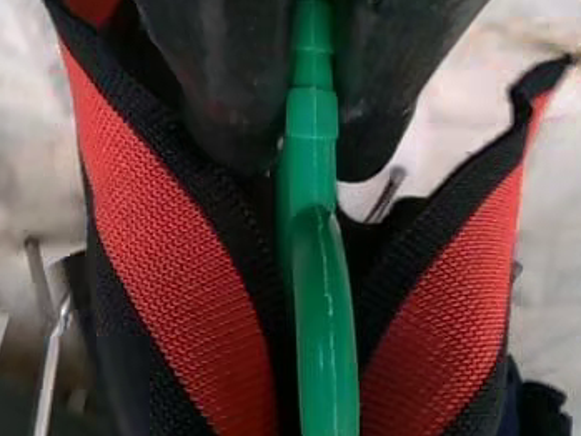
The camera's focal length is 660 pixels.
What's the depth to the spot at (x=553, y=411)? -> 73.4 centimeters
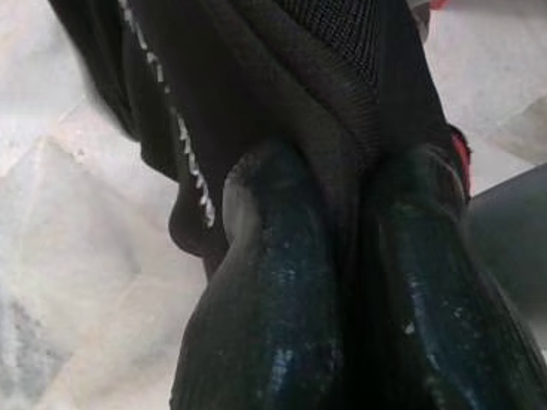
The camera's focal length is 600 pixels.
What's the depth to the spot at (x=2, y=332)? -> 79.6 centimeters
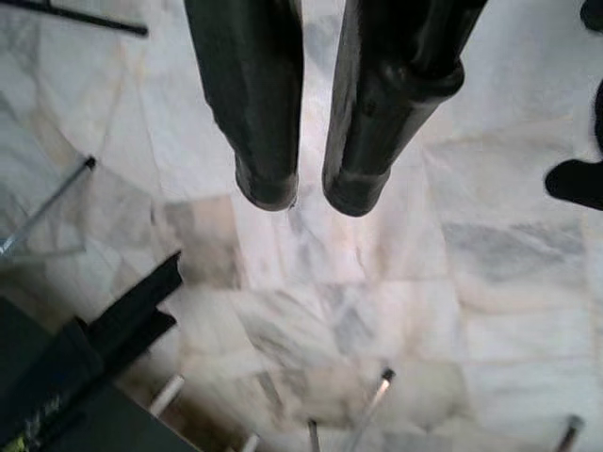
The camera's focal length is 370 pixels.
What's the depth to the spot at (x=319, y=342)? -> 107.5 centimeters
